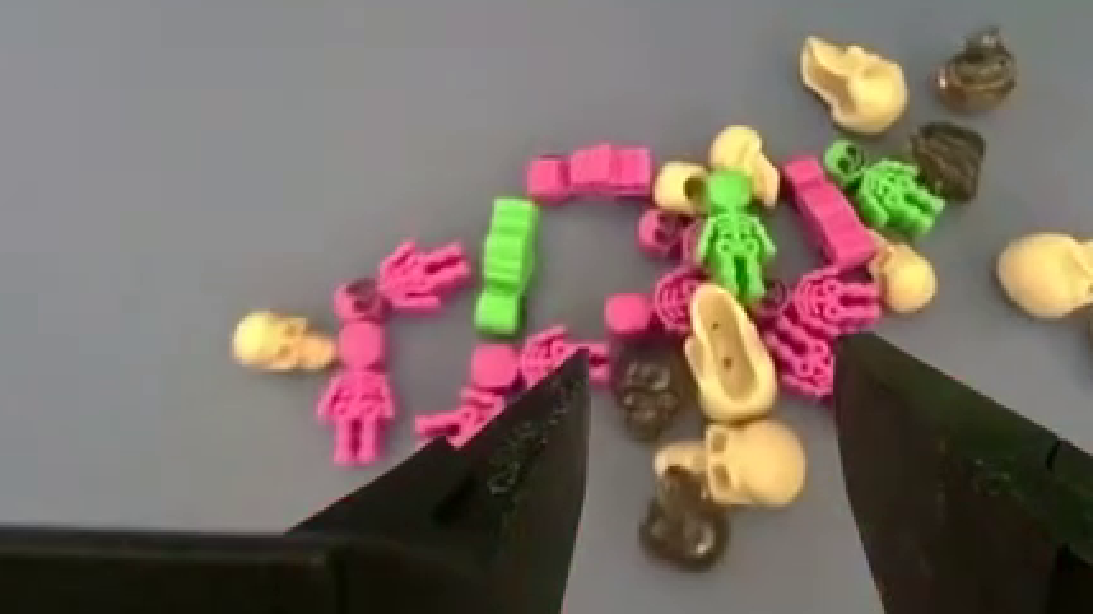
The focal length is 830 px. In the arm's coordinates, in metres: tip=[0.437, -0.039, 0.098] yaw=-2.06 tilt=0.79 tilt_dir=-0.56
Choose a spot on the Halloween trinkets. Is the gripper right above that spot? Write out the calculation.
Halloween trinkets: pixel (724, 301)
Spot straight below the gripper: (630, 487)
Error right in the image ≈ 0.020 m
Error up in the image ≈ 0.039 m
Image right, in the arm's axes = (cos(yaw), sin(yaw)) = (cos(-2.06), sin(-2.06)) = (-0.470, -0.883)
Image up, in the arm's axes = (-sin(yaw), cos(yaw)) = (0.883, -0.470)
Move = error right · image right + error up · image up = 0.020 · (-0.470, -0.883) + 0.039 · (0.883, -0.470) = (0.025, -0.036) m
Target = tip + move = (0.437, -0.039) + (0.025, -0.036) = (0.462, -0.075) m
Length of the move = √(0.025² + (-0.036)²) = 0.044 m
Lined up (within 0.02 m)? 0.044 ≥ 0.02, so no
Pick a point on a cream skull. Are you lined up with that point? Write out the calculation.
Cream skull: pixel (755, 464)
Spot straight below the gripper: (630, 487)
Error right in the image ≈ 0.027 m
Error up in the image ≈ 0.003 m
Image right, in the arm's axes = (cos(yaw), sin(yaw)) = (cos(-2.06), sin(-2.06)) = (-0.470, -0.883)
Image up, in the arm's axes = (-sin(yaw), cos(yaw)) = (0.883, -0.470)
Move = error right · image right + error up · image up = 0.027 · (-0.470, -0.883) + 0.003 · (0.883, -0.470) = (-0.010, -0.025) m
Target = tip + move = (0.437, -0.039) + (-0.010, -0.025) = (0.427, -0.064) m
Length of the move = √((-0.010)² + (-0.025)²) = 0.027 m
Lined up (within 0.02 m)? 0.027 ≥ 0.02, so no
